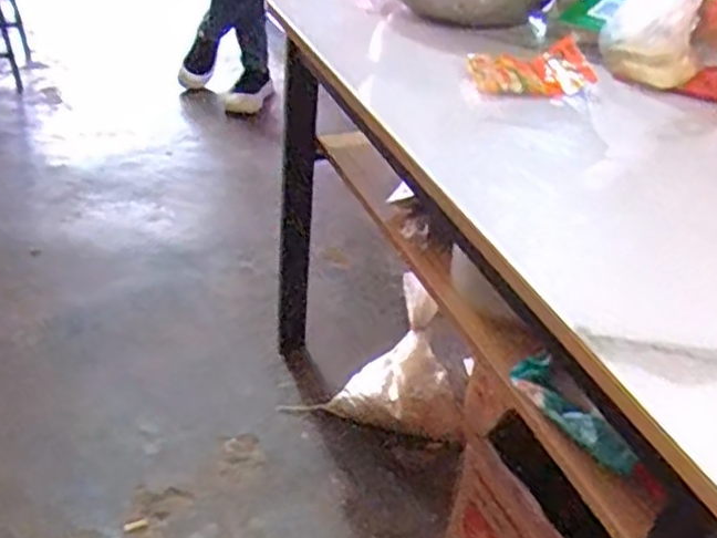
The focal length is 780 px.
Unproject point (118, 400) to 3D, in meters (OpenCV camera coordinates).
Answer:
(-0.416, 0.228, 1.347)

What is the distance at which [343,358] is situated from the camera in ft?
5.163

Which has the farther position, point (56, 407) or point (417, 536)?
point (56, 407)

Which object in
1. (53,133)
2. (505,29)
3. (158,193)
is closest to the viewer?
(505,29)

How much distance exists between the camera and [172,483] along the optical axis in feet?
3.997

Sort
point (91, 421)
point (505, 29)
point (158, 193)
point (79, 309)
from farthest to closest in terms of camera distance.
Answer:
point (158, 193), point (79, 309), point (91, 421), point (505, 29)

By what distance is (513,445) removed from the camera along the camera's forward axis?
3.085 feet

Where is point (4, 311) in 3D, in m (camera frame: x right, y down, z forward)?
(-0.684, 0.082, 1.501)

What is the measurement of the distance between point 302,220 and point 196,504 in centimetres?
50.8

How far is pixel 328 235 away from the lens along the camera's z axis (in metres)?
1.712

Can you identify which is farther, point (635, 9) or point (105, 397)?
point (105, 397)

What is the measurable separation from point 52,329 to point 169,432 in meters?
0.333

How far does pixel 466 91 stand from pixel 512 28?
270 millimetres

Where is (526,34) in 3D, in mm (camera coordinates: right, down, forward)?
(241, -337, 1119)

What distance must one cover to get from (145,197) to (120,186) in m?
0.070

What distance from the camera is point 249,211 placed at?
68.34 inches

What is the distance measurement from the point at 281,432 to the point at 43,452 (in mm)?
382

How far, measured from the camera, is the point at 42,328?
1.457 m

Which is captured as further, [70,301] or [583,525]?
[70,301]

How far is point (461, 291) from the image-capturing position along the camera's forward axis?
35.98 inches

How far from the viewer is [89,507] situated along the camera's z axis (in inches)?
45.97

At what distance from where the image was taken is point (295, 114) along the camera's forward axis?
122.9cm

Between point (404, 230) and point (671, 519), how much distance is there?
0.523 m
